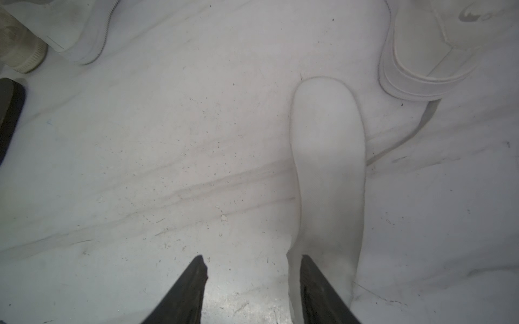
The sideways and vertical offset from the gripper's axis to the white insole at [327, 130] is 3.3 in right and 1.0 in up.
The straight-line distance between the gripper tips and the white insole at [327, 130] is 6.6 in.
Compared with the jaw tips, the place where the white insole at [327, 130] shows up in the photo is higher.
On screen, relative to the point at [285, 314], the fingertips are higher.
